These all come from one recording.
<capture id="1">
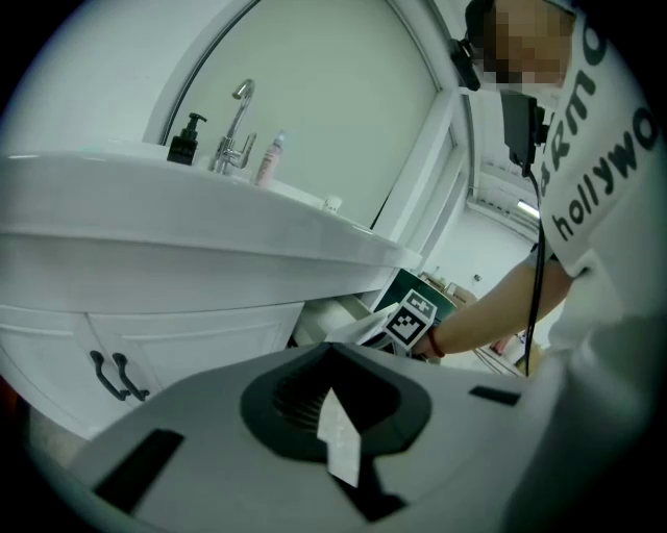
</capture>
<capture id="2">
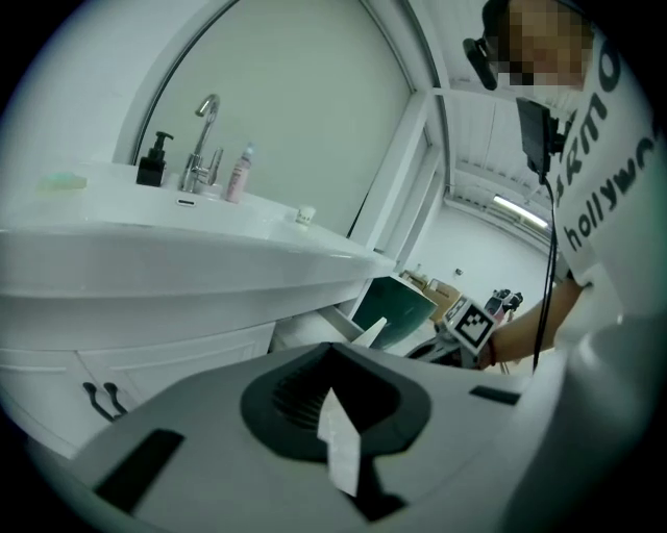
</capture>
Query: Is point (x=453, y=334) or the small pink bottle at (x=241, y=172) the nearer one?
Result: Point (x=453, y=334)
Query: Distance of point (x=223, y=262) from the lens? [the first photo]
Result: Roughly 0.132 meters
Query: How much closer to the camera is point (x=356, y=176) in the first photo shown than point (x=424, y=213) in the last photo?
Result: 1.579 meters
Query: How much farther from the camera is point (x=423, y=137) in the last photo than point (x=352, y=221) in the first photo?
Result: 0.360 meters
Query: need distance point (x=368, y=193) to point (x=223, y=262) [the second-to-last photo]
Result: Roughly 1.249 meters
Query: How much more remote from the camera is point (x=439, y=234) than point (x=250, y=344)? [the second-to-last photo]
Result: Roughly 2.239 meters
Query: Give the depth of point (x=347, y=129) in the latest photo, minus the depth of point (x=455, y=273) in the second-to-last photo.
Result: -2.265 meters
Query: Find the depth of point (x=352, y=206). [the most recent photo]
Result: Roughly 1.322 meters
